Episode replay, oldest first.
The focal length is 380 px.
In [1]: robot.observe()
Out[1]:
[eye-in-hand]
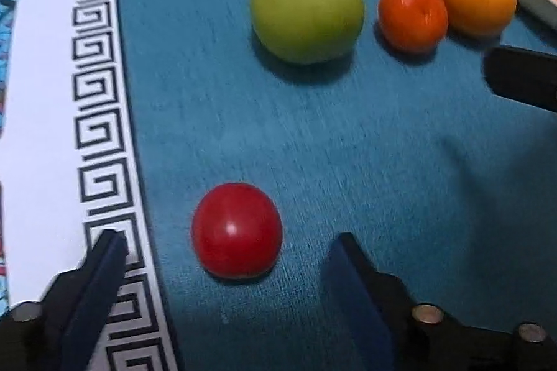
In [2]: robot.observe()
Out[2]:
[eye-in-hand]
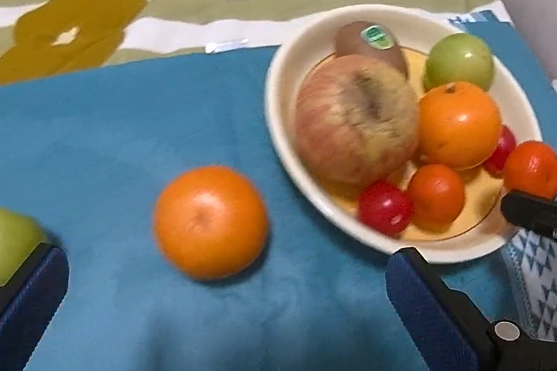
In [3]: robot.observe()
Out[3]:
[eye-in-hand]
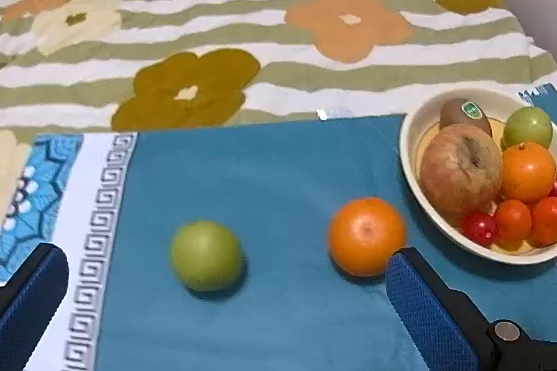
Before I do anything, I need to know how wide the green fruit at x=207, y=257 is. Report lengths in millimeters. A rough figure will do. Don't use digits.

fifty-five millimetres

